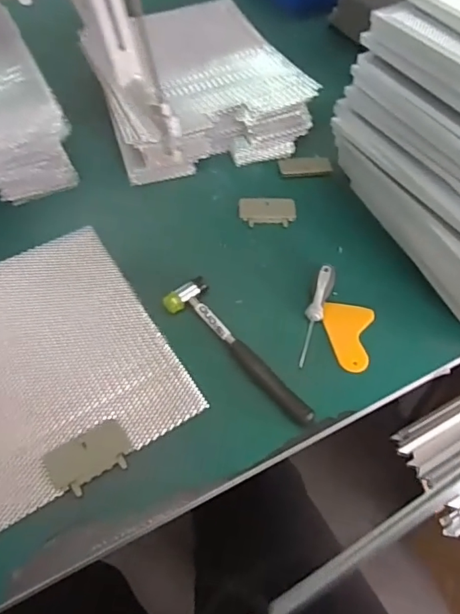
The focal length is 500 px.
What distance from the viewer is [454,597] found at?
33.83 inches

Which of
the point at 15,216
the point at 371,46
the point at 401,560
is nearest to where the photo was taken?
the point at 371,46

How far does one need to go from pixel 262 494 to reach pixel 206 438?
0.233m

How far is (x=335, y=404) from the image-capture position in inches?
23.47

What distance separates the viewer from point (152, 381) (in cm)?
61.0

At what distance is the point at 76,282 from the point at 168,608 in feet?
2.366

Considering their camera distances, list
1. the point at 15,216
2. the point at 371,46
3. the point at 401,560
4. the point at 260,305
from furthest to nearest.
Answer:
the point at 401,560 > the point at 15,216 > the point at 260,305 > the point at 371,46

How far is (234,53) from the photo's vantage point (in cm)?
85.3

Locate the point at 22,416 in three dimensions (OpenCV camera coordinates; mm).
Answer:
(-232, 123, 580)

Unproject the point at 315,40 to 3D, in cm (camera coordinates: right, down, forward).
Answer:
(19.4, -59.0, 110.9)

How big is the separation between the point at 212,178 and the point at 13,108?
0.321m

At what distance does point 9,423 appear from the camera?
57.4 centimetres

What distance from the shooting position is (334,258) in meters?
0.725

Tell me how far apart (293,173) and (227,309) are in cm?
29.0

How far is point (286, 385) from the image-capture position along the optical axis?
0.601 metres

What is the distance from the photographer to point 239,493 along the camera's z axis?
2.476 ft

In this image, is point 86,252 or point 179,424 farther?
point 86,252

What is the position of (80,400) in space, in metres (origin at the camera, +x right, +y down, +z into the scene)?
(-0.172, 0.109, 0.595)

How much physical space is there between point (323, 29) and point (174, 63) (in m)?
0.456

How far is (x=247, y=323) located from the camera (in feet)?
2.120

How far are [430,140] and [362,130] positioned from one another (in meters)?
0.108

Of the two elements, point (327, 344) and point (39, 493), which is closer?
point (39, 493)
